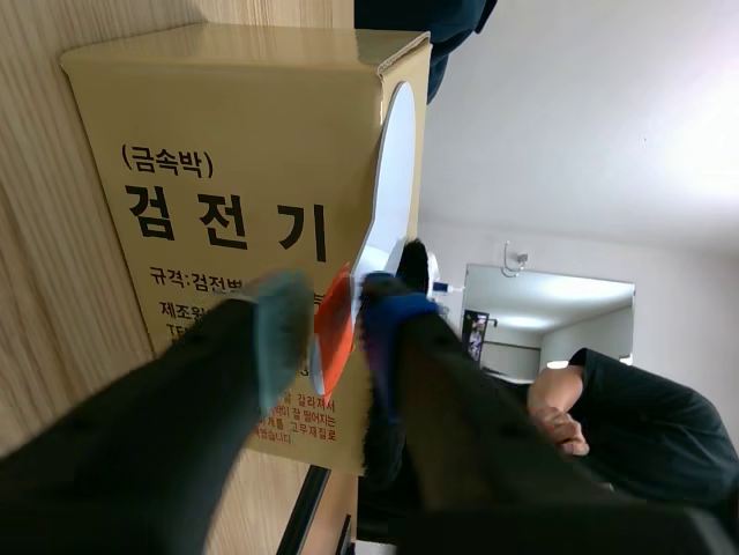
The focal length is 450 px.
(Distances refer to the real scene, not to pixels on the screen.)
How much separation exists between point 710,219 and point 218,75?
234.7cm

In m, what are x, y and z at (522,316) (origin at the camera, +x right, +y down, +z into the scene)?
(1.026, 0.291, 3.175)

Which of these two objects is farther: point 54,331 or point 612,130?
point 612,130

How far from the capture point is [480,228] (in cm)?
253.1

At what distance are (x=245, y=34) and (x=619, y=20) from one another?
3.980 feet

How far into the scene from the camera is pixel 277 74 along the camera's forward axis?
124mm

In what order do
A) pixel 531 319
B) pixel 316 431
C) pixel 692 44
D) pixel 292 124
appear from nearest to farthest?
pixel 292 124, pixel 316 431, pixel 692 44, pixel 531 319

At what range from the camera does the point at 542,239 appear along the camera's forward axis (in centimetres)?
248.7

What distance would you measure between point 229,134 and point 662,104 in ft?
5.09

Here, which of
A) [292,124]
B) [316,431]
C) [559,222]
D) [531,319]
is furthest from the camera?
[531,319]

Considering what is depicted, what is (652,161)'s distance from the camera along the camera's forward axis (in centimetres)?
160.3

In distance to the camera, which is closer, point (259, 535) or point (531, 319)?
point (259, 535)

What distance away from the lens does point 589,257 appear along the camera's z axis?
2.42 m

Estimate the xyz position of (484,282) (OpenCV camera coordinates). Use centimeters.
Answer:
(64.6, 4.7, 270.9)

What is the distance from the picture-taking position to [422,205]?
237.0cm

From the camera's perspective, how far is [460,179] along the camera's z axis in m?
2.02

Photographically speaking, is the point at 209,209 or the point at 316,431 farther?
the point at 316,431

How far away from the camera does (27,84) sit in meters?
0.14

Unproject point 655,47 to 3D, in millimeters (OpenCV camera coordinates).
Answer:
(707, -575, 1130)

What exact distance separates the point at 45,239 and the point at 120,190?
2.9cm

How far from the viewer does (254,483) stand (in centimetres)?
34.3

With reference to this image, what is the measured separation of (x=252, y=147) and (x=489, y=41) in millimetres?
1272

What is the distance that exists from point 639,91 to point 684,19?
0.863 feet
